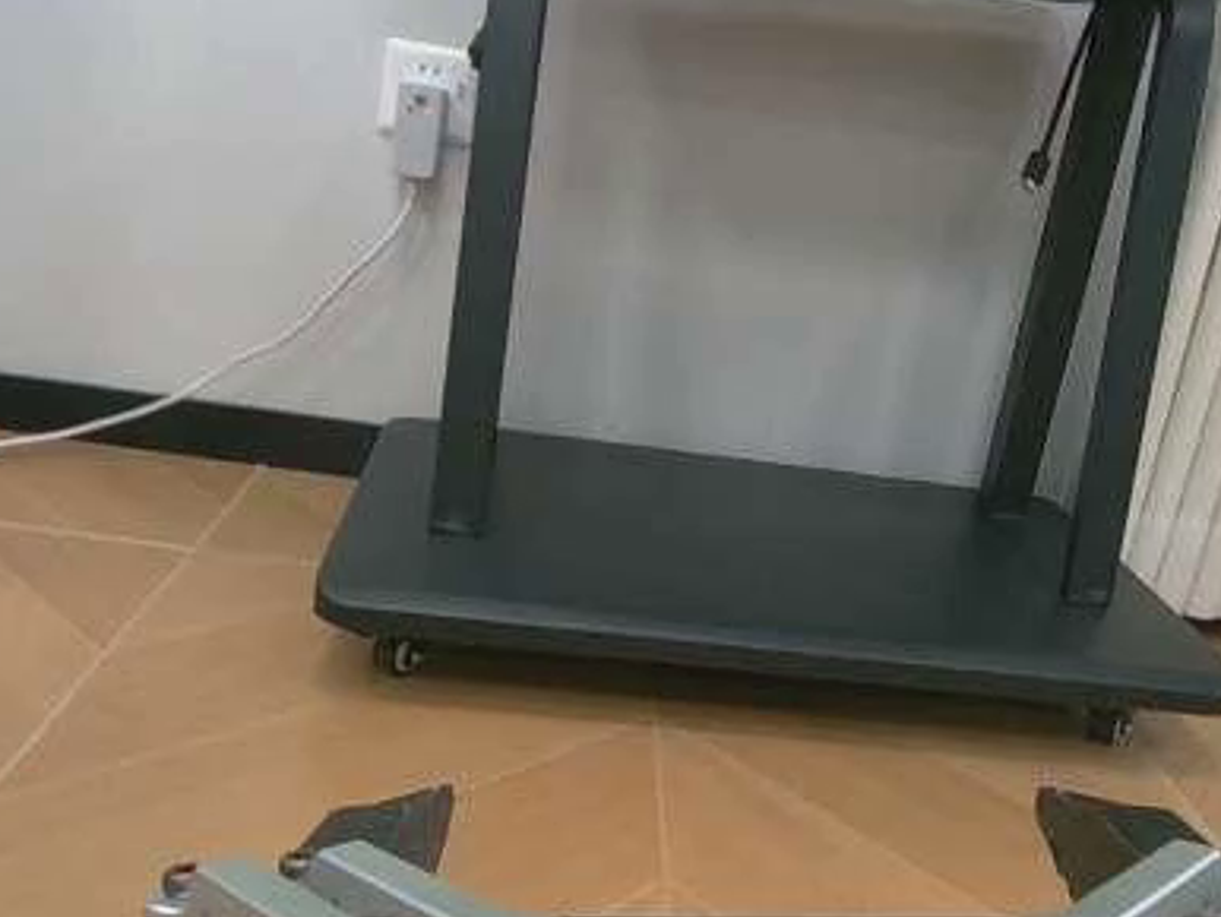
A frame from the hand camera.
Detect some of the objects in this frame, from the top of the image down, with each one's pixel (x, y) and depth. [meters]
white wall socket: [403, 58], 1.154 m
white power adapter: [422, 105], 1.143 m

